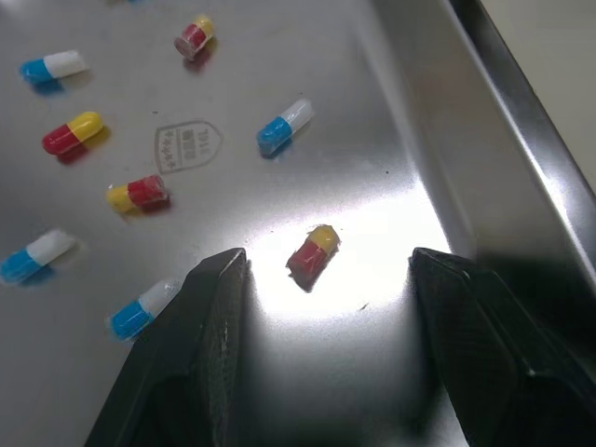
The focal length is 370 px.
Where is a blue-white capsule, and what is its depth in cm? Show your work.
Position in the image: (57, 65)
Endpoints: (23, 76), (82, 58)
Size in the image = √((82 − 23)² + (76 − 58)²) = 62 px
Actual size ≈ 2.1 cm
Distance = focal length × actual size / size in the image = 370 × 2.1 / 62 = 12.5 cm
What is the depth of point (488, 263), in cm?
9.6
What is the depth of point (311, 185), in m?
0.112
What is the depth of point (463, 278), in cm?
7.8
